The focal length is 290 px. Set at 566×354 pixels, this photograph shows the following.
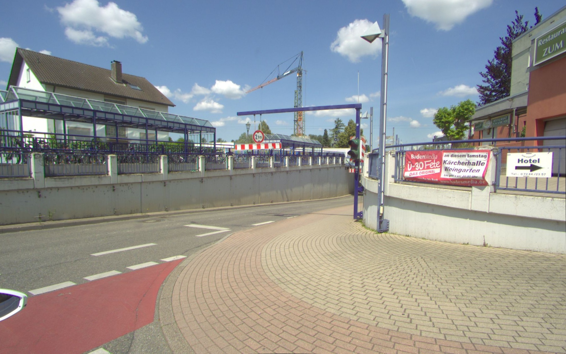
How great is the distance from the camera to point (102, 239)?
26.3 feet

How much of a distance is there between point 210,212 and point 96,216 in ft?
18.5

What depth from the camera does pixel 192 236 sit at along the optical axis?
885cm

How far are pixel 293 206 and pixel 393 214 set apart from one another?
15346mm

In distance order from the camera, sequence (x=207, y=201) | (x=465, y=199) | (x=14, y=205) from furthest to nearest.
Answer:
(x=207, y=201) → (x=14, y=205) → (x=465, y=199)

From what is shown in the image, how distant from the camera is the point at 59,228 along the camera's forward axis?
971 centimetres

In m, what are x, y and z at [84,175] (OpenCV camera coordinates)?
(-7.84, -0.28, 11.41)

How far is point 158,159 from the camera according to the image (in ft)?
54.4

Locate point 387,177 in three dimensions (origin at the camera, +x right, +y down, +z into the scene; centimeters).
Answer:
(277, -14, 773)

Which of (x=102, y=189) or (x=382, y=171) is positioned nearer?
(x=382, y=171)

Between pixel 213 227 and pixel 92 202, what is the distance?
5.17 metres

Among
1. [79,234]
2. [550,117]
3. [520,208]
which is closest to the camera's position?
[520,208]

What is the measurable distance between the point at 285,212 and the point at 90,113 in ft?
36.2

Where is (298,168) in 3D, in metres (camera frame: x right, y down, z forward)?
(1.38, -1.23, 27.22)

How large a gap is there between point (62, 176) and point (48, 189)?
593 mm

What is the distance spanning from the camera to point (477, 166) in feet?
17.8

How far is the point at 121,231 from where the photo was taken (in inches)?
370

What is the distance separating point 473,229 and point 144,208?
42.3ft

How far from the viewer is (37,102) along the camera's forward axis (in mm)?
11904

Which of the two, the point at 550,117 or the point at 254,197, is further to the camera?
the point at 254,197

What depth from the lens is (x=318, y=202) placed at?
28967mm

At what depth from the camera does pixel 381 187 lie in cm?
775

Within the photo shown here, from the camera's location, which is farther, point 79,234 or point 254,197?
point 254,197
